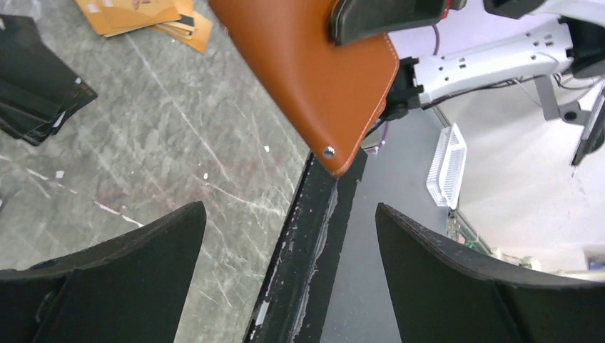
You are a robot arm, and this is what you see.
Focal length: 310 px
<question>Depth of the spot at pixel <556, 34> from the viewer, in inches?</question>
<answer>15.7 inches</answer>
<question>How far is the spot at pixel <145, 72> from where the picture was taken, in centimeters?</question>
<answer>34.8 centimeters</answer>
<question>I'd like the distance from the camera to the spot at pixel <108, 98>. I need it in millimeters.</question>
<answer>318 millimeters</answer>
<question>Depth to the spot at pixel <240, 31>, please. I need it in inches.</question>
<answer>4.7 inches</answer>
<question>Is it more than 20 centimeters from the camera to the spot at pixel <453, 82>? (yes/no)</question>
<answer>yes</answer>
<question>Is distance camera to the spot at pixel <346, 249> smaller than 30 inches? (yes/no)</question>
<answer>yes</answer>
